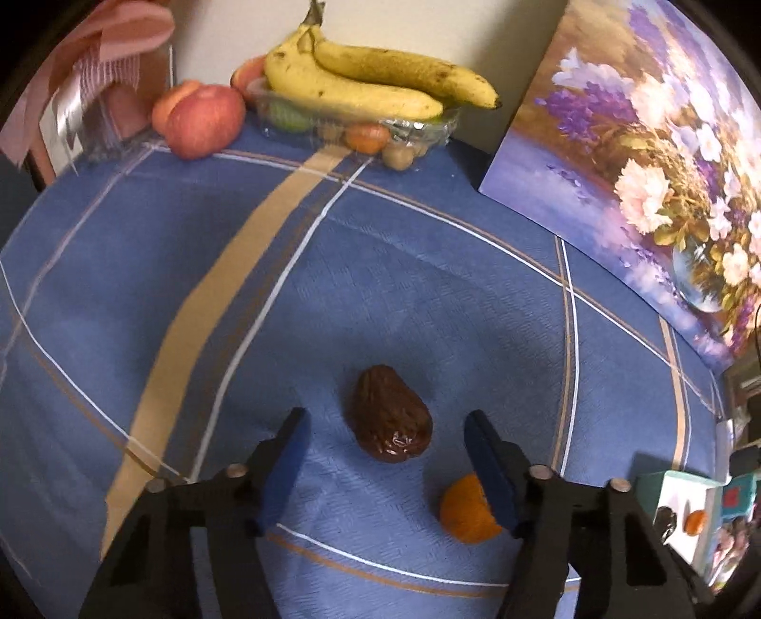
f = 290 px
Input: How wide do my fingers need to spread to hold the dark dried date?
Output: about 0.043 m
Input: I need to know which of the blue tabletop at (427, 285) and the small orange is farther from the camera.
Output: the blue tabletop
